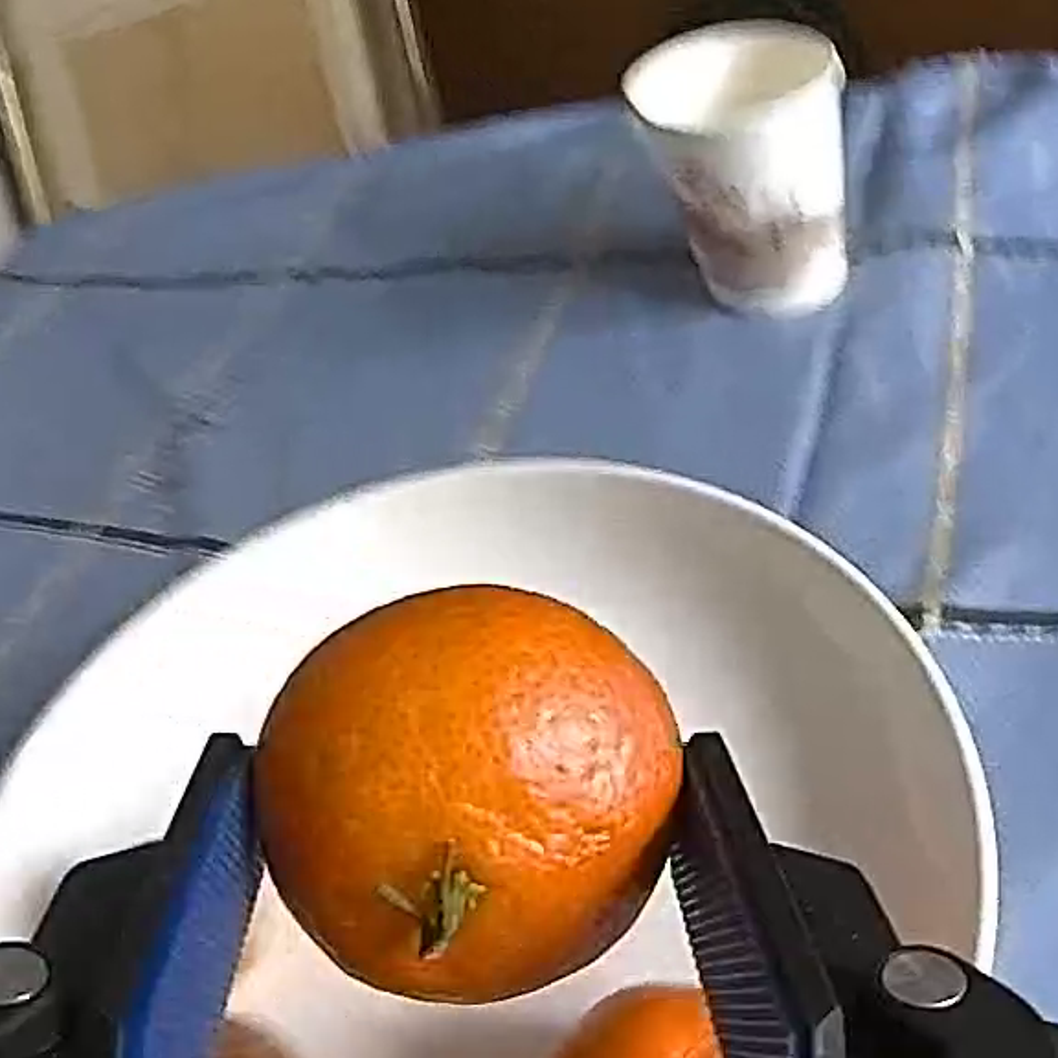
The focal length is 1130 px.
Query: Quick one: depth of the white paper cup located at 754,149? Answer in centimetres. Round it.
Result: 34 cm.
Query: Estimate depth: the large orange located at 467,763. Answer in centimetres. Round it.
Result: 10 cm.
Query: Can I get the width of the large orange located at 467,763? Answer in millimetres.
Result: 42 mm.
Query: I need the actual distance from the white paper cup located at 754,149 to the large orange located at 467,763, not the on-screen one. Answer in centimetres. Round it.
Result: 29 cm.
